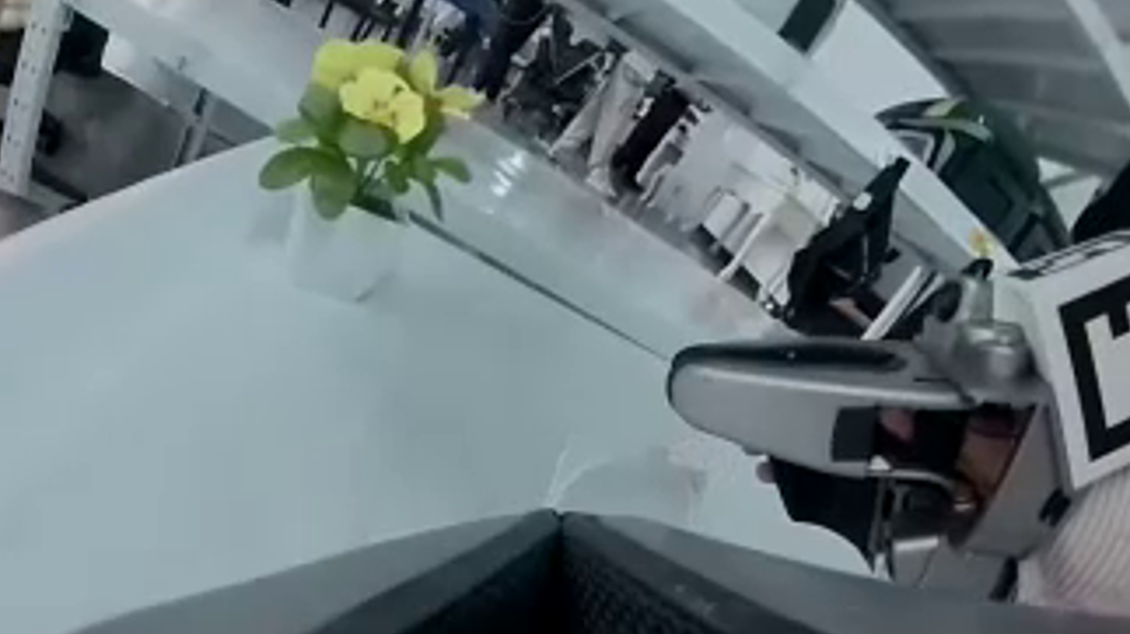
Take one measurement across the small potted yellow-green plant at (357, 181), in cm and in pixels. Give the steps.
True size ≈ 14.1 cm
Opposite edges: (319, 256), (426, 51)
Size in the image = √((426 − 319)² + (256 − 51)²) = 231 px
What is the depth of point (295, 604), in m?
0.06
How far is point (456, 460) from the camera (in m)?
0.27
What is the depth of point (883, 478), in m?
0.17
